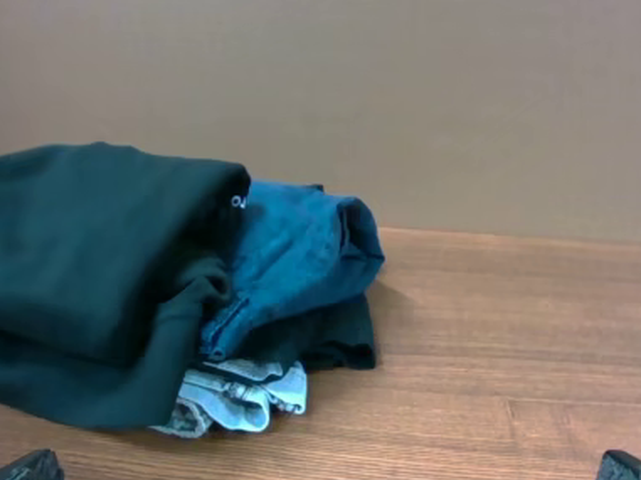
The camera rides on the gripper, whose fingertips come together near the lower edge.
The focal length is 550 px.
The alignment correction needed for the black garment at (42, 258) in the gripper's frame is 16cm to the left and 5cm down.
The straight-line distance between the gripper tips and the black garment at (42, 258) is 27cm.
